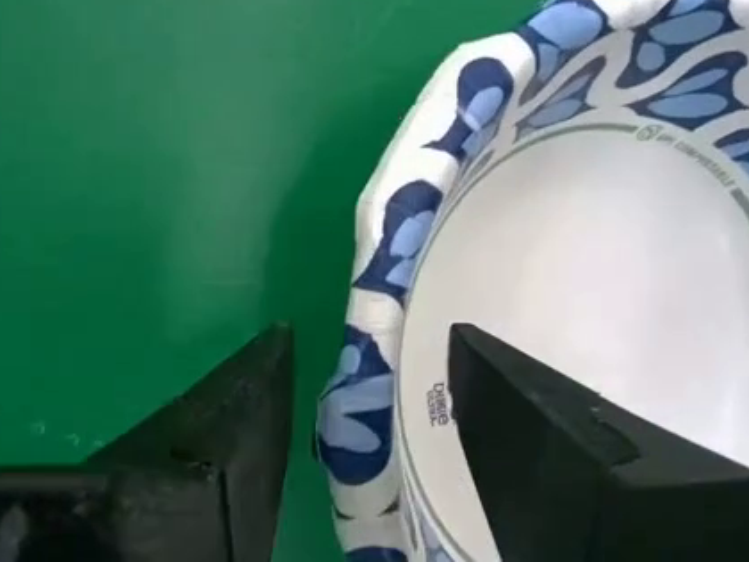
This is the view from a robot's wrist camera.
> Work out how far the gripper fingertips are from the white bowl at (626,190). (Unit: cm) Return JSON.
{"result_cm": 10.2}
